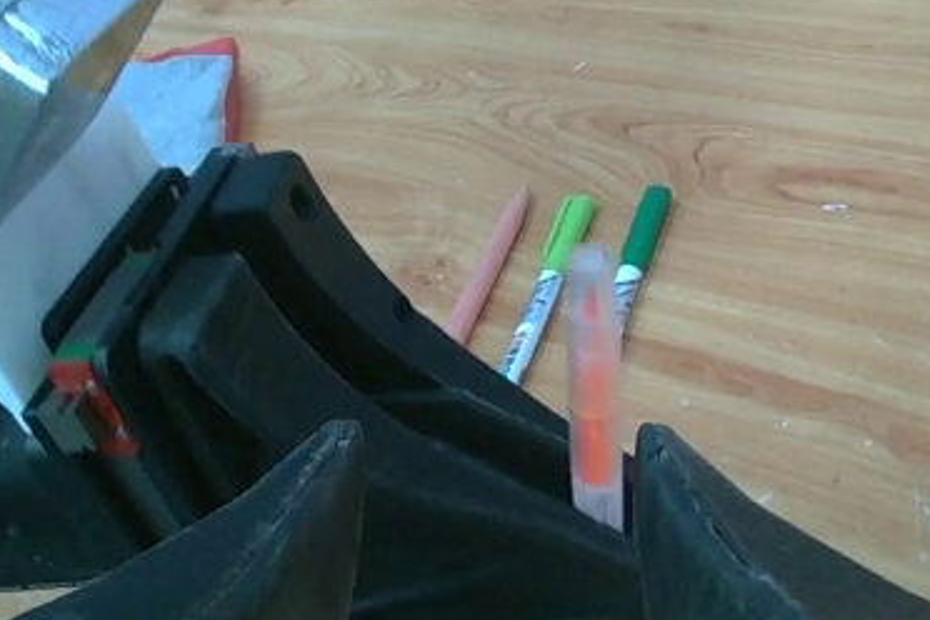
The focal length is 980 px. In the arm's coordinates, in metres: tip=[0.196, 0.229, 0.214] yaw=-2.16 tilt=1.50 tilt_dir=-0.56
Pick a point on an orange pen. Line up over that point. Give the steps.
Orange pen: pixel (593, 303)
Where the gripper would land: (571, 562)
Offset right in the picture: about 0.021 m
Offset up in the picture: about 0.025 m
Picture right, in the arm's axes = (cos(yaw), sin(yaw)) = (cos(-2.16), sin(-2.16)) = (-0.556, -0.831)
Picture up, in the arm's axes = (-sin(yaw), cos(yaw)) = (0.831, -0.556)
Move = offset right * picture right + offset up * picture up = 0.021 * (-0.556, -0.831) + 0.025 * (0.831, -0.556) = (0.009, -0.031) m
New position = tip + move = (0.196, 0.229) + (0.009, -0.031) = (0.205, 0.198) m
Distance to move = sqrt(0.009^2 + (-0.031)^2) = 0.032 m
Lined up before the move (within 0.02 m)? 0.032 >= 0.02, so no
